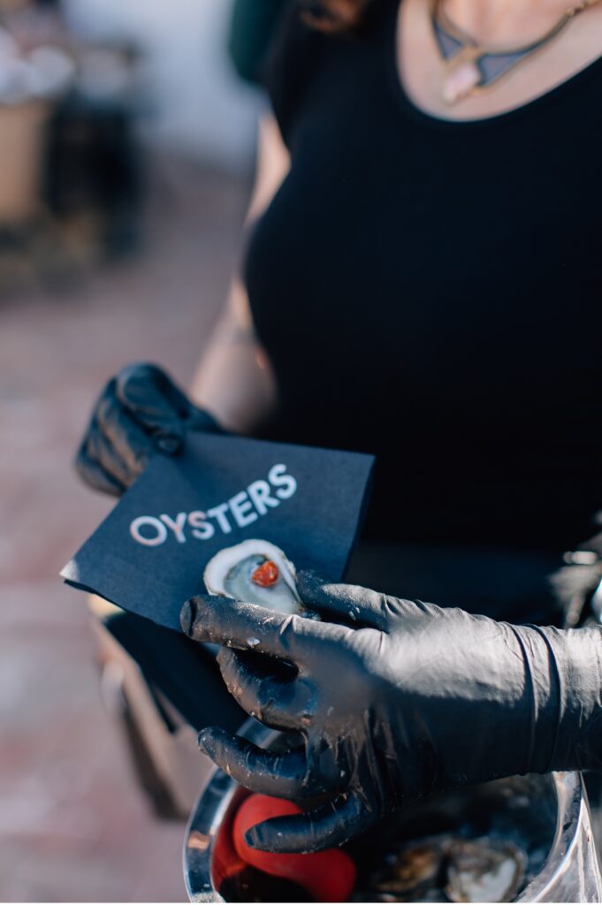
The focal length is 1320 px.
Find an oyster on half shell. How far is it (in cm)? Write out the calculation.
Pixel: (255, 575)
Edge pixels: (209, 561), (296, 589)
Size in pixels = √((296 − 209)² + (589 − 561)²) = 91 px
Real size ≈ 5.4 cm
Distance = focal length × real size ÷ size in pixels = 1320 × 5.4 ÷ 91 = 78.3 cm
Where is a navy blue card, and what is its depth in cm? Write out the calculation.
Pixel: (221, 519)
Edge pixels: (61, 573), (370, 473)
Size in pixels = √((370 − 61)² + (573 − 473)²) = 325 px
Real size ≈ 20.2 cm
Distance = focal length × real size ÷ size in pixels = 1320 × 20.2 ÷ 325 = 82.0 cm
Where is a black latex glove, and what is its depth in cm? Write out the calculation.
Pixel: (137, 427)
Edge pixels: (82, 478), (179, 387)
Size in pixels = √((179 − 82)² + (478 − 387)²) = 133 px
Real size ≈ 9.5 cm
Distance = focal length × real size ÷ size in pixels = 1320 × 9.5 ÷ 133 = 94.3 cm
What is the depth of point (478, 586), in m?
0.887
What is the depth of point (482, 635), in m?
0.731
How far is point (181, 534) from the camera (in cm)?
82.4
